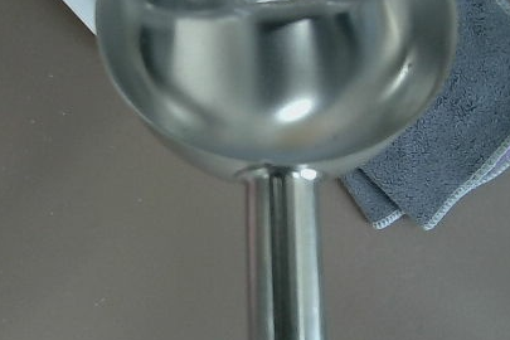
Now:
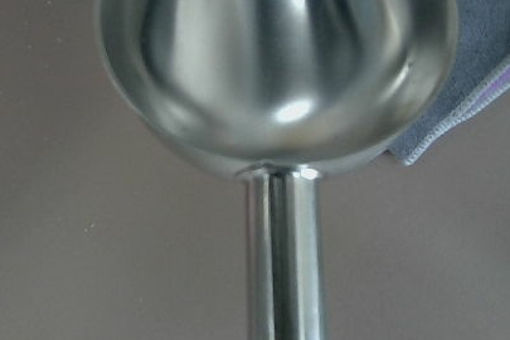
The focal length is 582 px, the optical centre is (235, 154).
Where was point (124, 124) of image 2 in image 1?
[131, 195]
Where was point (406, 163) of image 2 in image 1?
[425, 227]
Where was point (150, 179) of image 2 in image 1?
[160, 250]
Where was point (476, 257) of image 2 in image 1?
[499, 319]
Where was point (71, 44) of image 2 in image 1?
[74, 117]
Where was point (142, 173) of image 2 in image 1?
[152, 244]
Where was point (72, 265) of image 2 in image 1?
[81, 339]
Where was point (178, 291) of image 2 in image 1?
out of view
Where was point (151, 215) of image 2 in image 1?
[162, 287]
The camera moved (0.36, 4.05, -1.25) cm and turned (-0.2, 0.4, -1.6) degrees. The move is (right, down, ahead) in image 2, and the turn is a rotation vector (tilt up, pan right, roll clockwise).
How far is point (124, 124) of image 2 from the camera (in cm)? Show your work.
In image 1: (131, 195)
Lens distortion: small
Without the rotation = (131, 195) rotated by (0.2, -0.4, 1.6) degrees = (126, 190)
Shift in y = 190 - 124 = 66 px
Pixels from centre = 190 - 154 = 36 px
Depth = (focal length * move down - pixels from centre * move ahead) / shift = (582 * 4.05 - 36 * (-1.25)) / 66 = (2357.1 - (-45)) / 66 = 2402.1 / 66 = 36.4 cm
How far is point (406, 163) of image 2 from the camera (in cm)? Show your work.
In image 1: (425, 227)
Lens distortion: small
Without the rotation = (425, 227) rotated by (0.2, -0.4, 1.6) degrees = (418, 230)
Shift in y = 230 - 163 = 67 px
Pixels from centre = 230 - 154 = 76 px
Depth = (focal length * move down - pixels from centre * move ahead) / shift = (582 * 4.05 - 76 * (-1.25)) / 67 = (2357.1 - (-95)) / 67 = 2452.1 / 67 = 36.6 cm
